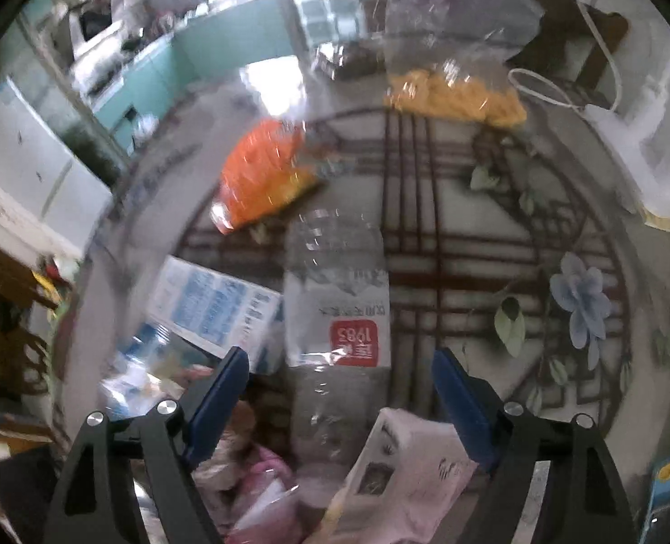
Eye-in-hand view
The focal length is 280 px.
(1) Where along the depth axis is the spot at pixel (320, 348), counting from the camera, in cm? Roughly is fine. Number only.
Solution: 14
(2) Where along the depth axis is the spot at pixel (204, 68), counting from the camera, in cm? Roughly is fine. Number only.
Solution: 189
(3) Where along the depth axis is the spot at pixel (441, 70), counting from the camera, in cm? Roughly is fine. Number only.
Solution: 22
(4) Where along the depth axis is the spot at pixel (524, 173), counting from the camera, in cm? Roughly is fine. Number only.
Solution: 21
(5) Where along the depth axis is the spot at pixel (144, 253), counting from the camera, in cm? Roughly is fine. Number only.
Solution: 26
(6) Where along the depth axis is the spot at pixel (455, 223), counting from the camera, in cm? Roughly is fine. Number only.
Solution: 20
